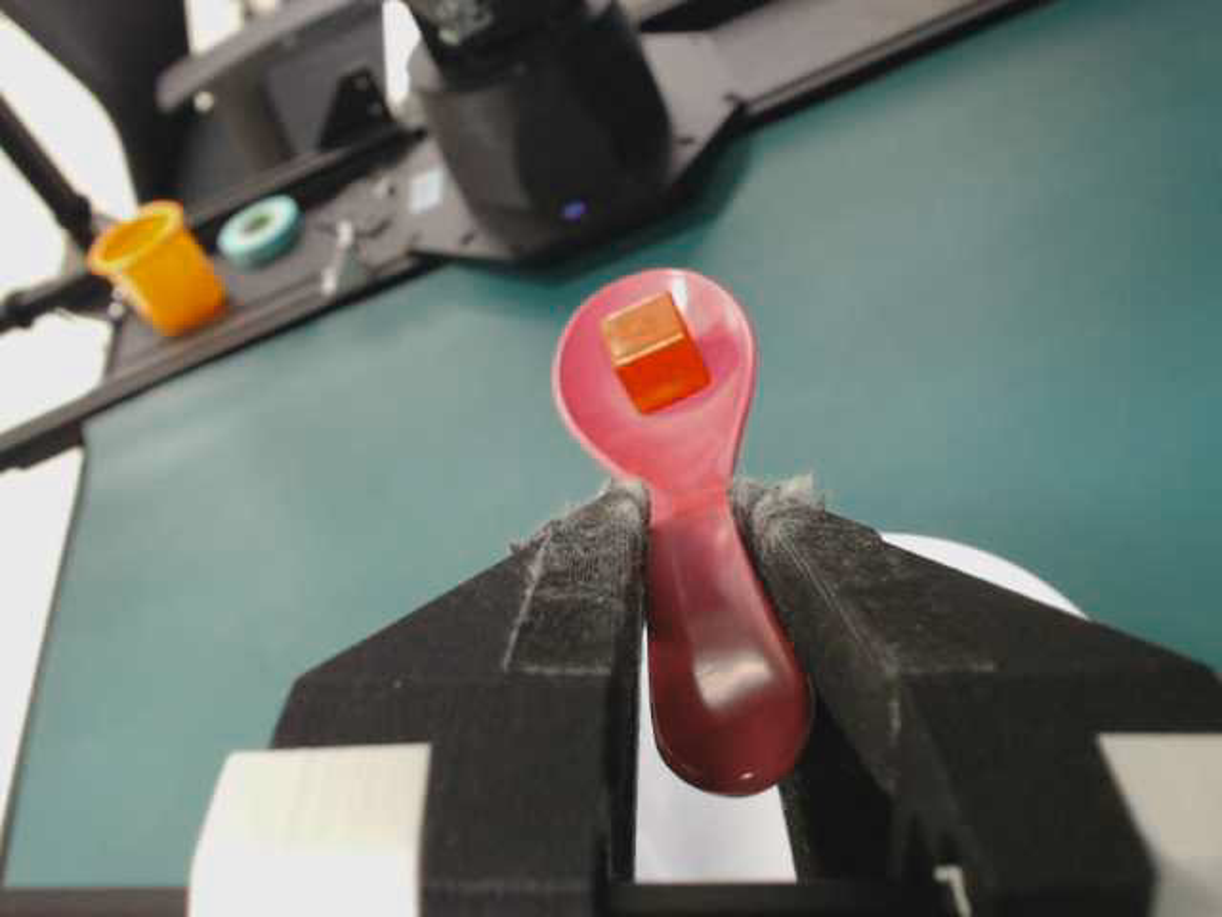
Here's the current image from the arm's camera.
How far does the orange cup lie from the point of view of this shot, in cm? ~74.2 centimeters
How much jaw opening does the orange cup require, in cm? ~5.4 centimeters
Next: overall length of the orange cup. Report lengths in cm. ~8.2 centimeters
